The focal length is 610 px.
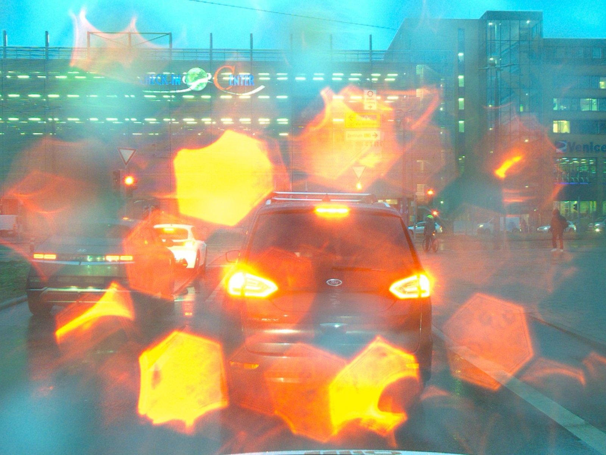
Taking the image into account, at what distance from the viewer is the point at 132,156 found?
25.8m

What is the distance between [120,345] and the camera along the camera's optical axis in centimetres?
980

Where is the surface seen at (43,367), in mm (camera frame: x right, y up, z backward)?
(-3960, -2045, -9490)

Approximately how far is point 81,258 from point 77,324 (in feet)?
3.23

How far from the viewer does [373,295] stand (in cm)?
465

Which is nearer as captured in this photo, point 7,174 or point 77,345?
point 77,345

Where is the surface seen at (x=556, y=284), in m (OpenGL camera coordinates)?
(5.55, -1.19, -13.23)

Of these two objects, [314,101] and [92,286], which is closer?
[92,286]

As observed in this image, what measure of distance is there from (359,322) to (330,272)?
42cm

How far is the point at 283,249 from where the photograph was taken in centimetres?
480

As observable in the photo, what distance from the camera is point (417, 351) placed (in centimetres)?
473

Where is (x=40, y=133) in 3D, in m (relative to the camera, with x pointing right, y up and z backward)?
(-34.18, 11.71, -80.77)

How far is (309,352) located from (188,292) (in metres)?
13.6

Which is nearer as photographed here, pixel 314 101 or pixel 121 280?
pixel 121 280

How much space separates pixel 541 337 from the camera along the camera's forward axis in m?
8.37

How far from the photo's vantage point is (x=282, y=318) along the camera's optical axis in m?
4.65

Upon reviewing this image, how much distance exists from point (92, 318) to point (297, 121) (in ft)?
61.4

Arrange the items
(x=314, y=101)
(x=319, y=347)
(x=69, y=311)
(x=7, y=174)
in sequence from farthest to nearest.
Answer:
(x=7, y=174), (x=314, y=101), (x=69, y=311), (x=319, y=347)

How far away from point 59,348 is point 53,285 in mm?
945

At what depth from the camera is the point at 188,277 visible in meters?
17.8

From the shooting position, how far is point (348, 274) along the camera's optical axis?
4.74 m

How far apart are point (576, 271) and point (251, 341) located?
13404 mm

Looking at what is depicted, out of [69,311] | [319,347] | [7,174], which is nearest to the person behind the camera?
[319,347]
